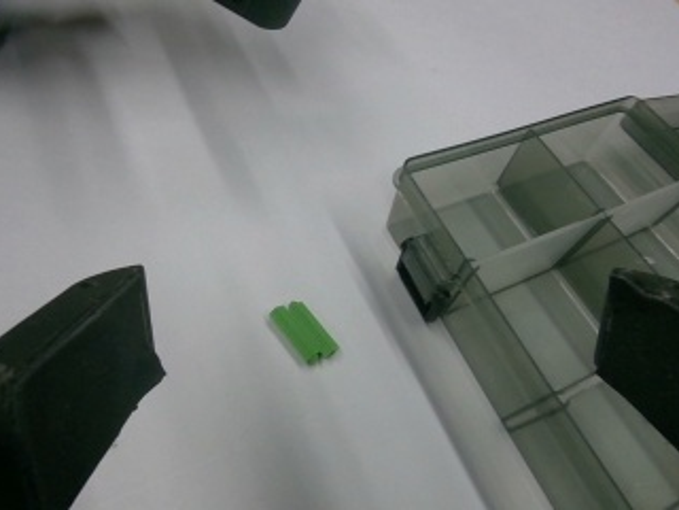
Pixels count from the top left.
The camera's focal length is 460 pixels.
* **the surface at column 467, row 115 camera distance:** 10.2 inches
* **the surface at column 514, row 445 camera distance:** 6.6 inches
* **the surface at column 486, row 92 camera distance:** 10.7 inches
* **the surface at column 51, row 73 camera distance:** 9.4 inches
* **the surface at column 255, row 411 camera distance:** 6.4 inches
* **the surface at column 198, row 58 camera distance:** 10.1 inches
